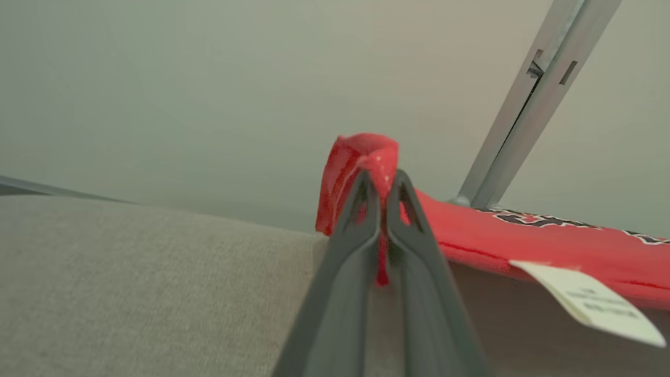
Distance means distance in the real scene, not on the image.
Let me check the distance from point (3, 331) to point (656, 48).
Around 67.5 cm.
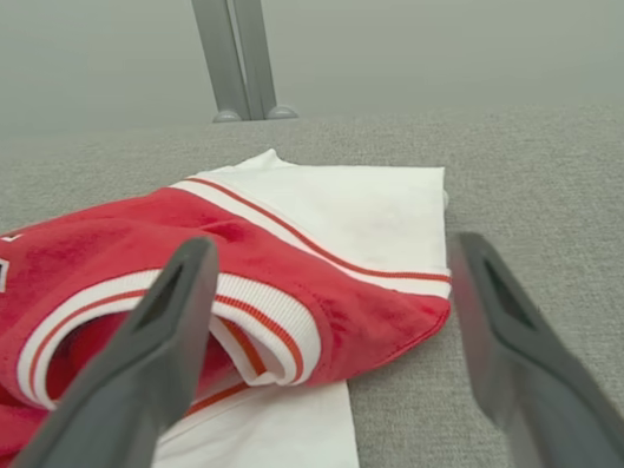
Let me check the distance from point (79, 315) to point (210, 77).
Around 57.4 cm.
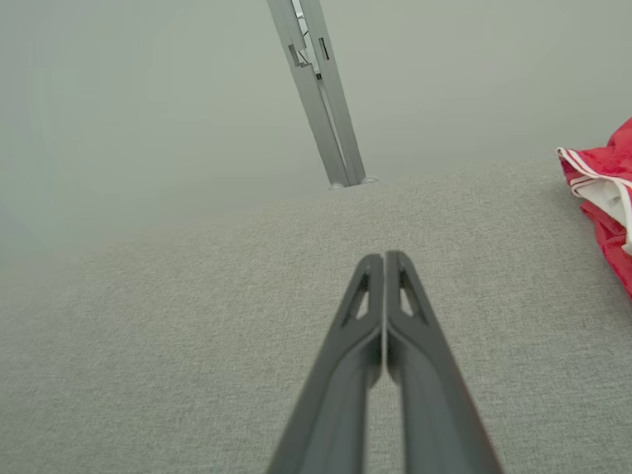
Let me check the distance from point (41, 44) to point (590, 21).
Around 93.0 cm.
